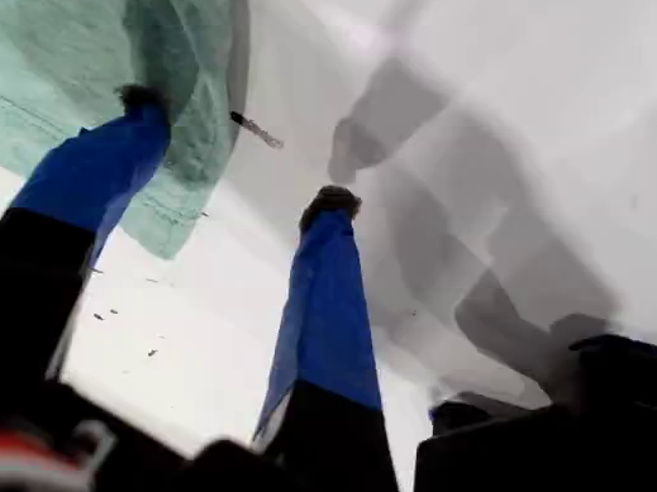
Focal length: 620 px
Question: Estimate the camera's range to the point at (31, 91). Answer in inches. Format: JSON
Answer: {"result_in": 7.0}

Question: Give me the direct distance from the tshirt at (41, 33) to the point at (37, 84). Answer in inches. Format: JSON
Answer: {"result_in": 0.7}

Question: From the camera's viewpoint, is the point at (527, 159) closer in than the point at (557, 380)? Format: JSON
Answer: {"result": true}

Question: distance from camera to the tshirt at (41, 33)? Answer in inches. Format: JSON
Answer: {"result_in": 6.4}

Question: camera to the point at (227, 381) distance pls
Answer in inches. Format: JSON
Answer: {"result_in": 10.0}

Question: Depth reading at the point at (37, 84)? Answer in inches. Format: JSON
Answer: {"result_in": 6.9}

